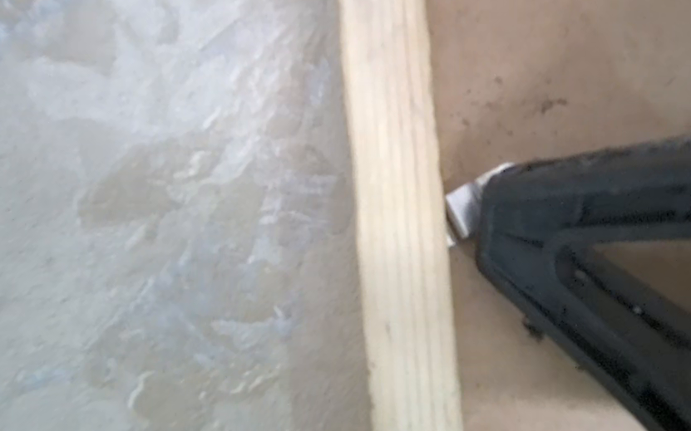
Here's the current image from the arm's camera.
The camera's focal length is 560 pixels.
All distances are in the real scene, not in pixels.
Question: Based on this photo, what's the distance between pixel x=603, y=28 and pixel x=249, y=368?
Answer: Approximately 3.7 in

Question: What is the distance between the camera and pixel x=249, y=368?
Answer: Approximately 4.3 in

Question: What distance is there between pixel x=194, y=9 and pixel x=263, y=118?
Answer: Approximately 0.9 in

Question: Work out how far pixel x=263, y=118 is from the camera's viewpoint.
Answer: Approximately 4.5 in

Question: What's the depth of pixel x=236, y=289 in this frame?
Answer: Approximately 4.4 in

